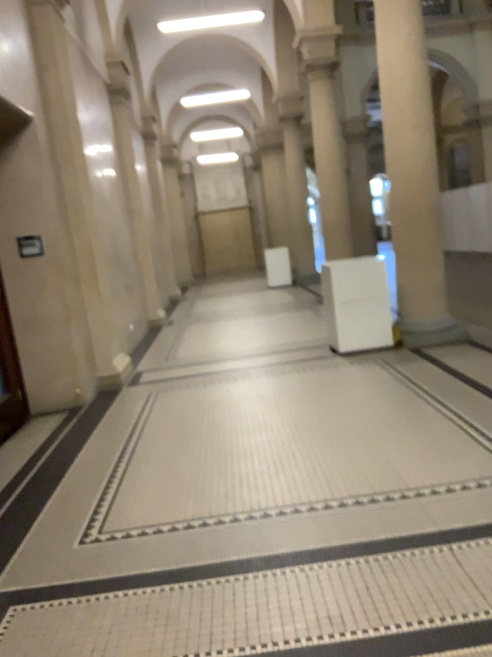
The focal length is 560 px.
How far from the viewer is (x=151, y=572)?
97.7 inches

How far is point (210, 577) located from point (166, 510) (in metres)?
0.72

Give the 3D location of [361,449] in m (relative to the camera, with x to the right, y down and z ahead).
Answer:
(0.72, 0.77, 3.50)

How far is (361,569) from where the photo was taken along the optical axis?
7.53 ft

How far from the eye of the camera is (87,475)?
3.68 meters

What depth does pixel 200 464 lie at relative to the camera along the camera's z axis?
3.62 metres

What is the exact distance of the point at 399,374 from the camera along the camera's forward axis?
16.4 ft

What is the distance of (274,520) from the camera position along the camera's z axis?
9.10 ft

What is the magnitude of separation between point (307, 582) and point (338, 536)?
346mm

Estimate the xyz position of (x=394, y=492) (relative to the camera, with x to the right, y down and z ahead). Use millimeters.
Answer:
(764, 859, 2877)

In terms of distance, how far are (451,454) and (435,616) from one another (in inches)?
54.5

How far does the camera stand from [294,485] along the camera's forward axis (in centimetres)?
313

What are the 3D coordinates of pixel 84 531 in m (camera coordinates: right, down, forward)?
(-0.86, 1.08, 2.93)

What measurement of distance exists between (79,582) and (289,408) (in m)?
2.34

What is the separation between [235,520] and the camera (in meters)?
2.83

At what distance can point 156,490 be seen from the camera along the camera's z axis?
3.32 m
